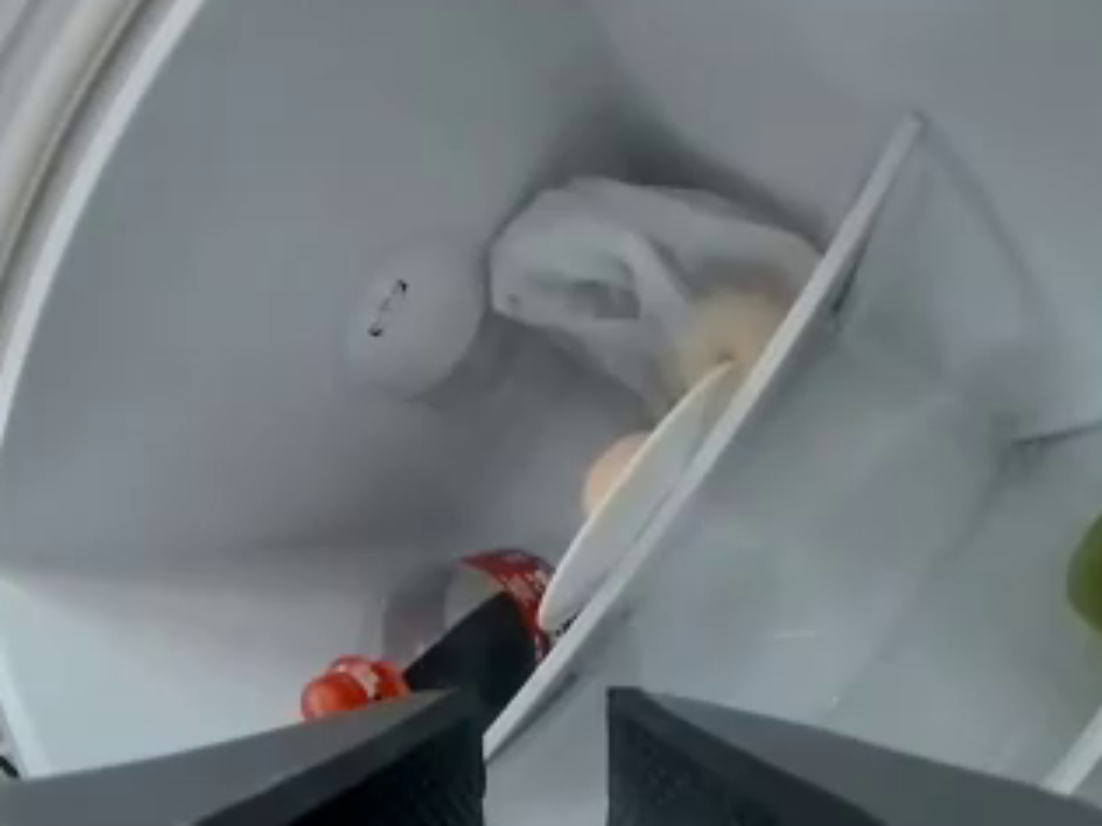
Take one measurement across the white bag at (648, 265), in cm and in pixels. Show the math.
True size ≈ 12.9 cm
Endpoints: (586, 357), (698, 193)
Size in pixels = √((698 − 586)² + (357 − 193)²) = 199 px
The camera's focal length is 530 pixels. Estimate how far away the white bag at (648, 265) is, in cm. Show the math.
Distance from the camera = focal length × true size / size in pixels = 530 × 12.9 / 199 = 34.4 cm
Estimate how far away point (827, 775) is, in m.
0.07
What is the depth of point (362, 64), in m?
0.20
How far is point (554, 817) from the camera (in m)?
0.29
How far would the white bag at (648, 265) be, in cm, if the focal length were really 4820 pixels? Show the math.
Distance from the camera = focal length × true size / size in pixels = 4820 × 12.9 / 199 = 312.5 cm
